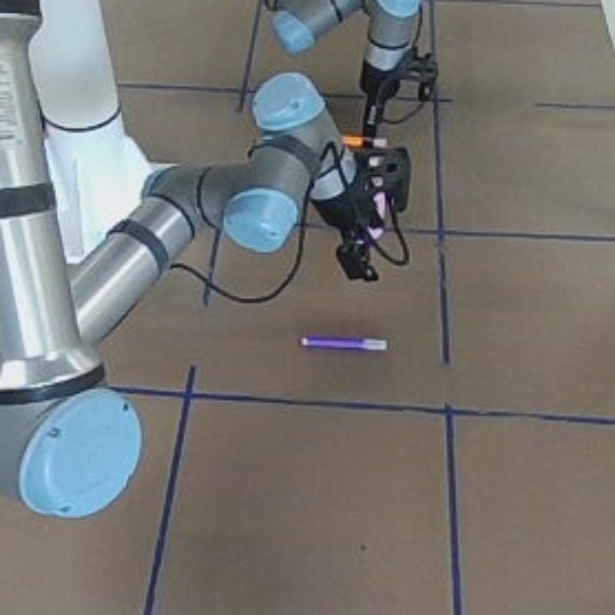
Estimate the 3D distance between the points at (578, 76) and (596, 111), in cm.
14.9
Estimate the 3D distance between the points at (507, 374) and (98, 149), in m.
0.75
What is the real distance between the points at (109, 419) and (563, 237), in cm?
103.9
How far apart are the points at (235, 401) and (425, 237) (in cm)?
48.7
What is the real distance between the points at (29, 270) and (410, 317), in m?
0.80
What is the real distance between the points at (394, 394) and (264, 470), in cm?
24.2
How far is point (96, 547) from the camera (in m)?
1.11
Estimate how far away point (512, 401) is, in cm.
125.1
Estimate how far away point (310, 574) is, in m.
1.08
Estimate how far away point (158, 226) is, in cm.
94.8
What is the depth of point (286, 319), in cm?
134.2
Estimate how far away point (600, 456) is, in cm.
119.7
